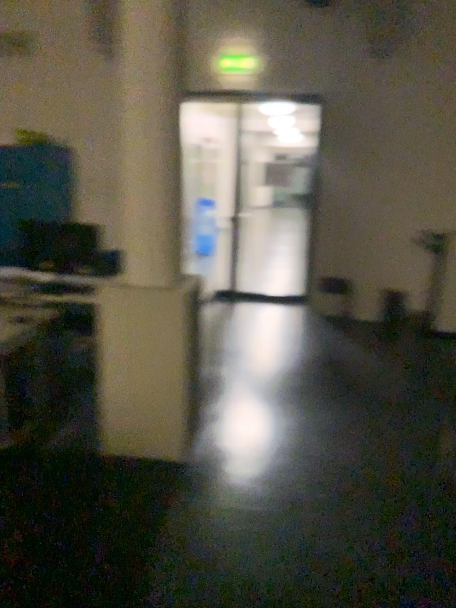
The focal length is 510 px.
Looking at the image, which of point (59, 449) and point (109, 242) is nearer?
point (109, 242)

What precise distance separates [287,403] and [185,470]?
41.3 inches

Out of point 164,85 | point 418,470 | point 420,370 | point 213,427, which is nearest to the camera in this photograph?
point 164,85

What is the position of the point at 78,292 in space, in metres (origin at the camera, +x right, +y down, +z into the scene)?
(-0.96, -0.03, 3.33)

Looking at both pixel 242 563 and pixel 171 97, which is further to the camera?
pixel 171 97

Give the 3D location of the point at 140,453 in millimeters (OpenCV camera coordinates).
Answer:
(-486, 875, 2881)

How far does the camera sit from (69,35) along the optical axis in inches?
94.2

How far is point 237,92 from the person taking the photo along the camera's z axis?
2543mm

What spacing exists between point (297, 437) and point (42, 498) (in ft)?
4.75

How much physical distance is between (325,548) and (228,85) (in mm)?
2154

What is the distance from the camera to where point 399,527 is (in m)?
2.32

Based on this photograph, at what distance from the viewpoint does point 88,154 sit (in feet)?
8.27

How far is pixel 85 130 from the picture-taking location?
249 cm

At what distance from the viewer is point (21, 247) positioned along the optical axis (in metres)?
3.01

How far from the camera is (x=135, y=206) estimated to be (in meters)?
2.62

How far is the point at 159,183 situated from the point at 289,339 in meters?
2.63

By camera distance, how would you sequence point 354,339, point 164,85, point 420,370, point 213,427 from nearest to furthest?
point 164,85
point 213,427
point 420,370
point 354,339

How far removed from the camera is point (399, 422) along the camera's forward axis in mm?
3307

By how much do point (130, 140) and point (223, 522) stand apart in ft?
6.10

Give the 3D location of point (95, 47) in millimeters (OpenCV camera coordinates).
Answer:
(-619, -1171, 2414)

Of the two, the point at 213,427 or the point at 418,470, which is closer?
the point at 418,470

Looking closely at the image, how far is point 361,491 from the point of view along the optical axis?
2.58m

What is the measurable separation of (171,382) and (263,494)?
742 mm
